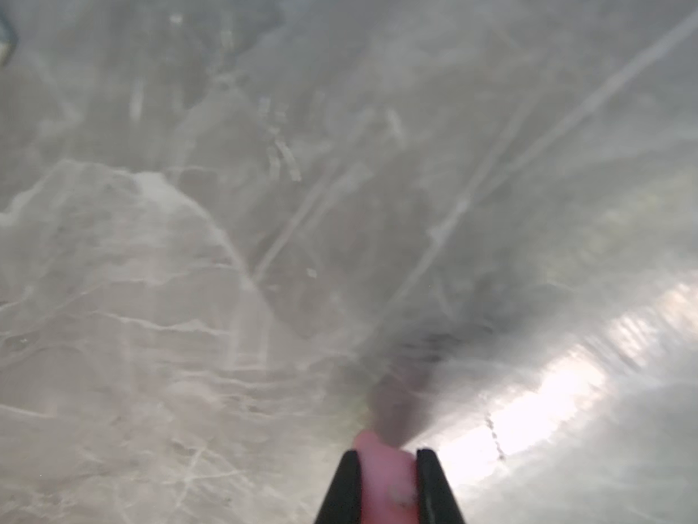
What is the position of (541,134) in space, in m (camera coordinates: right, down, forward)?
(0.051, -0.032, 0.096)

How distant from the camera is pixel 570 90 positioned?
0.091 metres

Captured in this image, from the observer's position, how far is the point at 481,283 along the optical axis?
0.356ft

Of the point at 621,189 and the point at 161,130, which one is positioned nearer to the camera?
the point at 621,189

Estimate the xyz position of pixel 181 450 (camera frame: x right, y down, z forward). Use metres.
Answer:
(-0.063, 0.067, 0.156)

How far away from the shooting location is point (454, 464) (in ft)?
0.406

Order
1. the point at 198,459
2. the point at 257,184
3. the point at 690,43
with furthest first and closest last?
the point at 198,459 → the point at 257,184 → the point at 690,43

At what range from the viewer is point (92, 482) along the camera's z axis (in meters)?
0.175

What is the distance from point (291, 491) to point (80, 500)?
0.100m

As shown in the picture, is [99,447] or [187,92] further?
[99,447]

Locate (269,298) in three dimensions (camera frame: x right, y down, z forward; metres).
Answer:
(-0.026, 0.011, 0.131)

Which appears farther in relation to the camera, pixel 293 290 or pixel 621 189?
pixel 293 290

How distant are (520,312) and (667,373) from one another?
42 mm

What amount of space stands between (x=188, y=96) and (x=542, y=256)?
0.380ft

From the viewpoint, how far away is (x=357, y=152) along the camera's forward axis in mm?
111

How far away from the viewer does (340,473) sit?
0.086 m

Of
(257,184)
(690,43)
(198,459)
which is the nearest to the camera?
(690,43)

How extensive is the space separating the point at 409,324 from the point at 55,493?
175 millimetres

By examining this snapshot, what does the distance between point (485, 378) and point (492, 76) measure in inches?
3.21

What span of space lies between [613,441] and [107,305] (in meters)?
0.175

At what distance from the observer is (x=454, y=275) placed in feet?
0.363

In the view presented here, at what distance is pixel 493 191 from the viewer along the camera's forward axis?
102 mm

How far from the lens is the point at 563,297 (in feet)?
0.337
